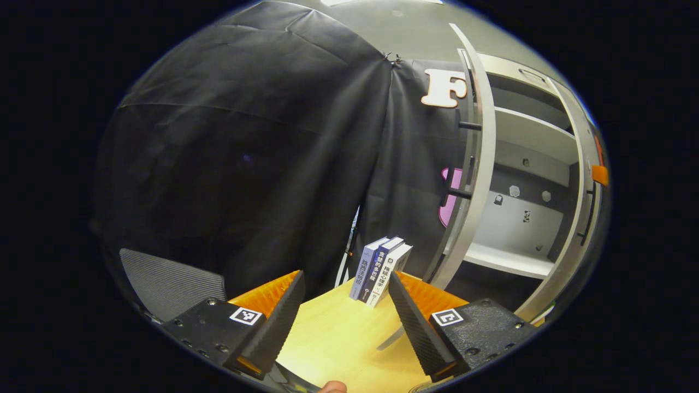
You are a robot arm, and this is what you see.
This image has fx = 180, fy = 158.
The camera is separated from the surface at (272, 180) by 18.1 inches.
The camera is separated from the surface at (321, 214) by 25.5 inches.
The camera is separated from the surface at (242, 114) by 13.2 inches.
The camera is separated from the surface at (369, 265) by 19.2 inches.
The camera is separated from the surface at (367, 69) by 24.8 inches.
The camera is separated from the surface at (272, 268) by 20.1 inches.
